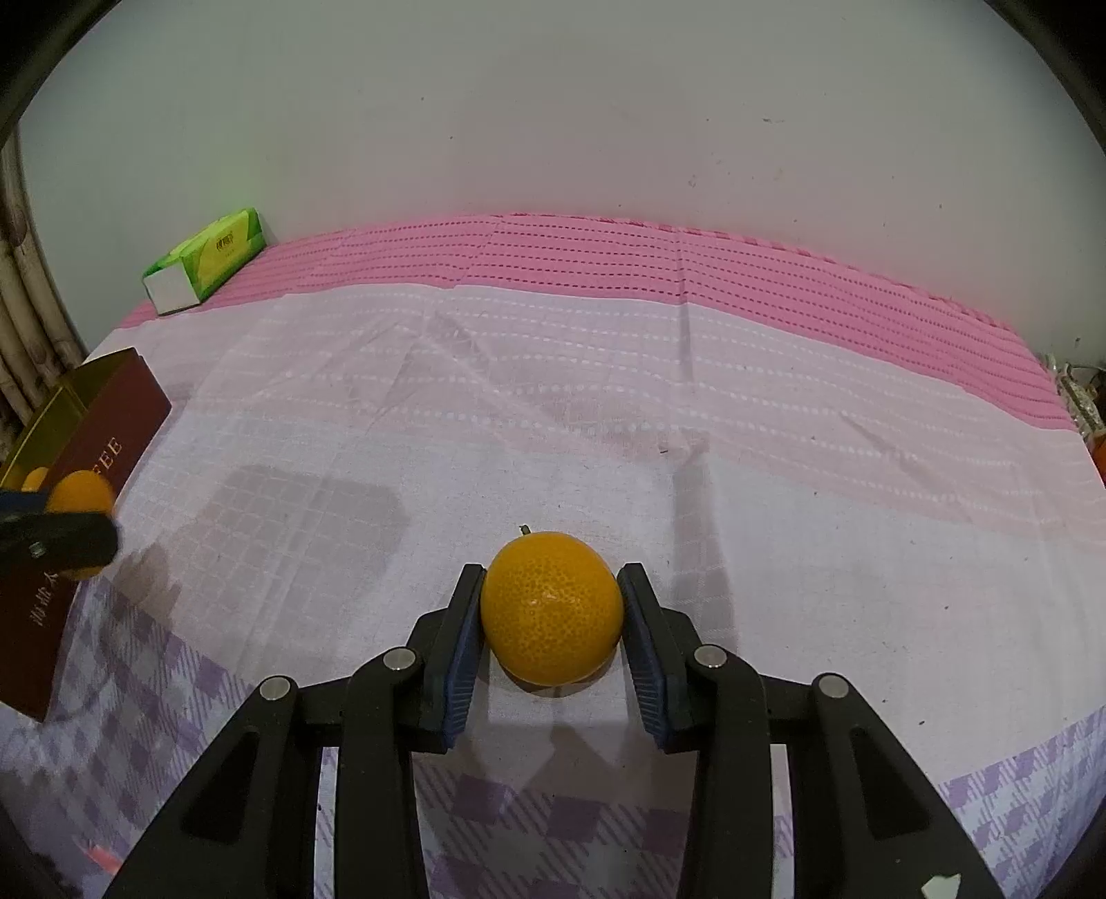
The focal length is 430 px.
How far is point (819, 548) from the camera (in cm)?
12.8
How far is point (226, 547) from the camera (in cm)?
13.2
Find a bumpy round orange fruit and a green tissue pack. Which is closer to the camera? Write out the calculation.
Bumpy round orange fruit: pixel (551, 600), depth ~ 9.2 cm
Green tissue pack: pixel (220, 241), depth ~ 30.3 cm
Depths: 9.2 < 30.3
Answer: bumpy round orange fruit
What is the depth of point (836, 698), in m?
0.058
